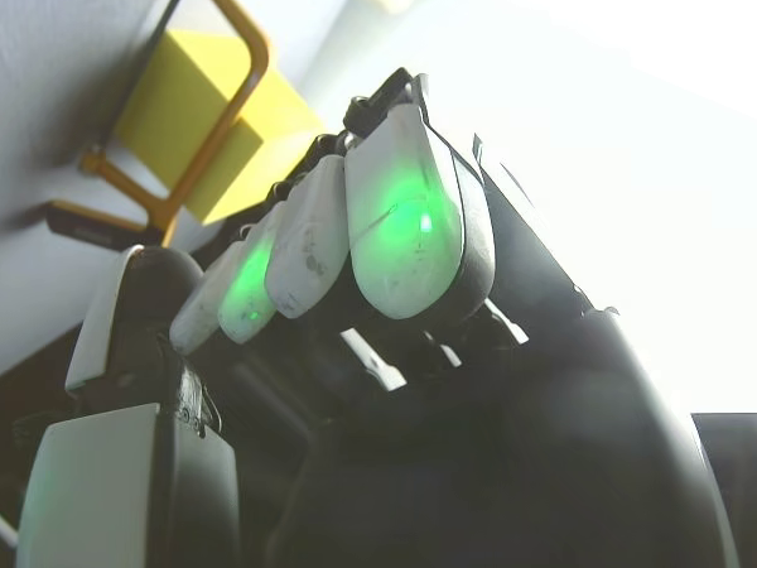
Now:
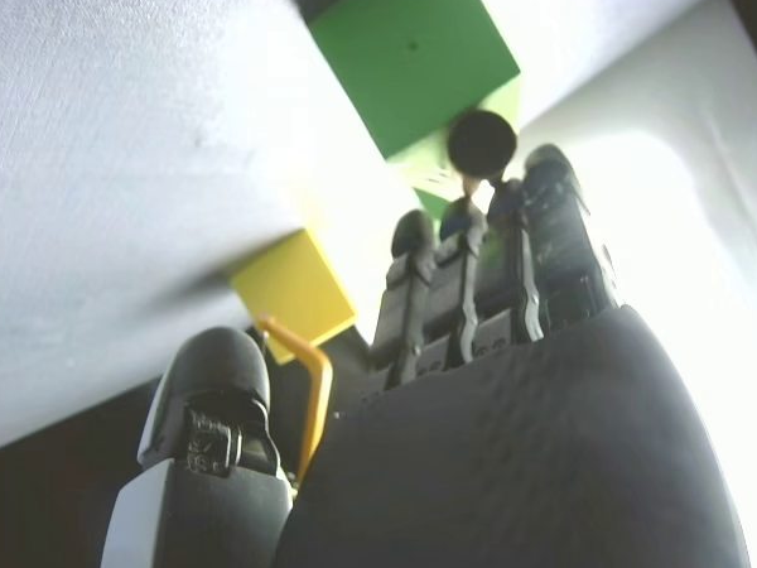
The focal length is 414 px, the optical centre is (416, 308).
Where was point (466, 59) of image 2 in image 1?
out of view
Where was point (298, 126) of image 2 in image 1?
out of view
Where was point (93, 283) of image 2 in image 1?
out of view
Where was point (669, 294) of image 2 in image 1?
[712, 40]
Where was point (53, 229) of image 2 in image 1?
out of view
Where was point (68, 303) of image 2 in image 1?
out of view
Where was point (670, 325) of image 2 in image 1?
[715, 86]
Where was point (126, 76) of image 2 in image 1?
out of view
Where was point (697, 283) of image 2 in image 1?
[751, 13]
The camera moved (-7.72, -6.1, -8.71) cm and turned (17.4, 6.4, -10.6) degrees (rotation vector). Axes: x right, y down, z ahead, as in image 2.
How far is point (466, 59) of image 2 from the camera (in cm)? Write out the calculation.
Same point in image 1: out of view, so can't triangulate
Depth ≈ 14.9 cm
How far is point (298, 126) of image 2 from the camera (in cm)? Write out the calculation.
Same point in image 1: out of view, so can't triangulate
Depth ≈ 23.5 cm
